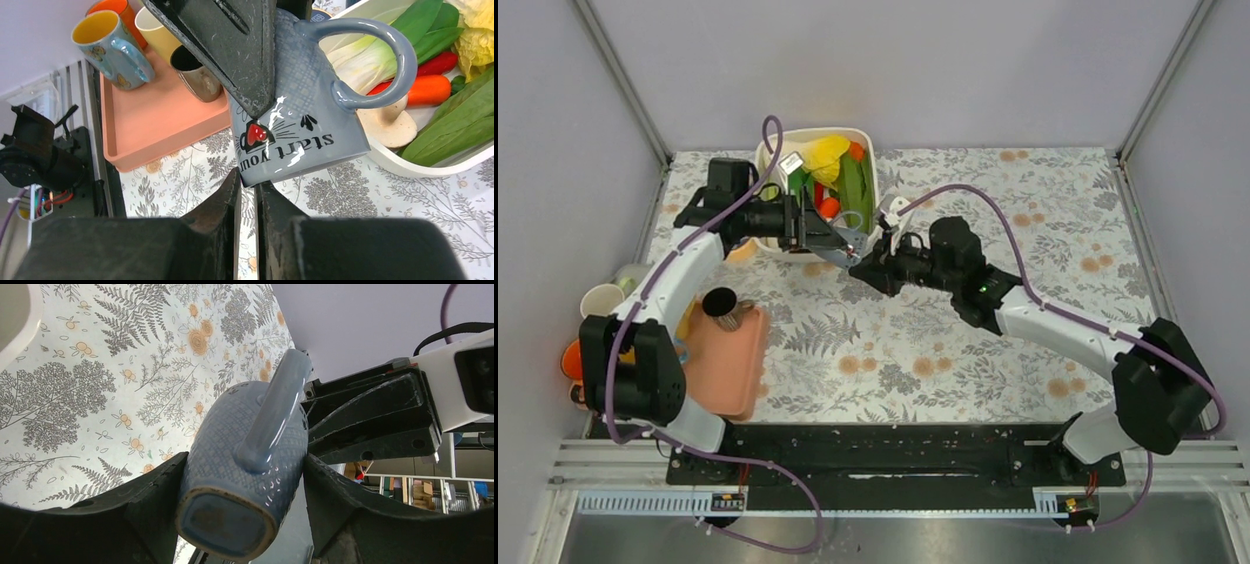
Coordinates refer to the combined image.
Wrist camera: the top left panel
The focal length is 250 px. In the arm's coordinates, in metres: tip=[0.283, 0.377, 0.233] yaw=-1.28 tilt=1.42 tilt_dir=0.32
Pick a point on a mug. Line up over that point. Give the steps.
Mug: at (303, 128)
Going straight down, the gripper lands at: (247, 173)
Offset right in the image ≈ 0.031 m
Offset up in the image ≈ 0.000 m
Image right, in the arm's axes = (cos(yaw), sin(yaw)) = (cos(-1.28), sin(-1.28)) = (0.287, -0.958)
Image up, in the arm's axes = (-sin(yaw), cos(yaw)) = (0.958, 0.287)
Move = offset right × image right + offset up × image up = 0.031 × (0.287, -0.958) + 0.000 × (0.958, 0.287) = (0.009, -0.030) m
Target = tip + move = (0.283, 0.377) + (0.009, -0.030) = (0.292, 0.347) m
Distance to move = √(0.009² + (-0.030)²) = 0.031 m
Lined up before the move (within 0.02 m)? 0.031 ≥ 0.02, so no
